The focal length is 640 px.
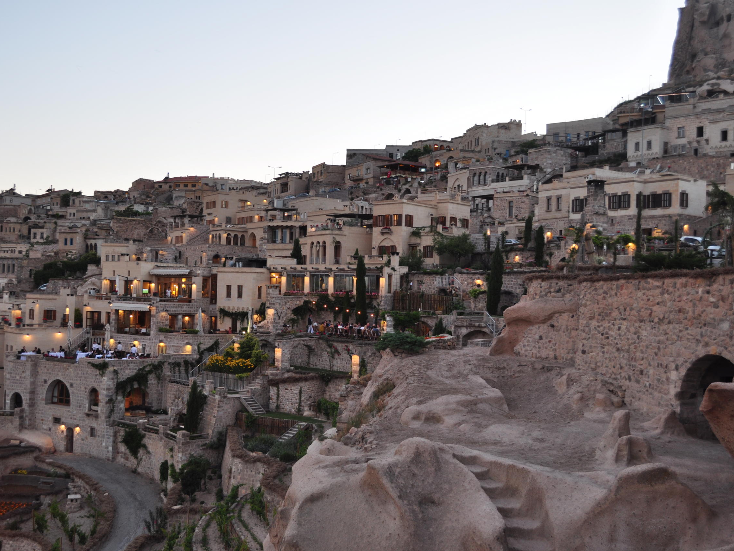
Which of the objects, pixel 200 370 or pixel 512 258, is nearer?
pixel 200 370

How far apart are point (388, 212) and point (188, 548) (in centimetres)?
3321

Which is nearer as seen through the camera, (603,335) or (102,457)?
(603,335)

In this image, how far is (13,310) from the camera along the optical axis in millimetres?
45937

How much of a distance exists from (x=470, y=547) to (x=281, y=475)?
16.1m

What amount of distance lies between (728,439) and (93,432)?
114 feet

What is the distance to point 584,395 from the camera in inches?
579

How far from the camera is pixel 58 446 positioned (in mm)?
36299

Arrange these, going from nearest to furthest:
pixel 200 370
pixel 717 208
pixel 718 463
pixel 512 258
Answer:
1. pixel 718 463
2. pixel 717 208
3. pixel 200 370
4. pixel 512 258

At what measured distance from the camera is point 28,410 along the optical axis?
122 feet

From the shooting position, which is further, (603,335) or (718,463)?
(603,335)

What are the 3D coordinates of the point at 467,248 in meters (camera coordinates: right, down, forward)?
(7.60, -2.04, 48.21)

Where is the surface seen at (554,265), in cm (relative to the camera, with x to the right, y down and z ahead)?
(818, -43, 2802)

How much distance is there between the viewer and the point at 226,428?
31.3 metres

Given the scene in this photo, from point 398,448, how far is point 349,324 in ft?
96.9

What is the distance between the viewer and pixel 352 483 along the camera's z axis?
9490 millimetres

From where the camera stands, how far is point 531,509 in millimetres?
9095

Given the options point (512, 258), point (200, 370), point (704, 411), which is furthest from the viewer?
point (512, 258)

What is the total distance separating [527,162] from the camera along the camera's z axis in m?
67.6

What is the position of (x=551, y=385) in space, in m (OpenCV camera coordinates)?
(4.83, 2.87, 16.74)

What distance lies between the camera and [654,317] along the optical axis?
1329 cm

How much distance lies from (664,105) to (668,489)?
217 ft

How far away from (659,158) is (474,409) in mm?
50426
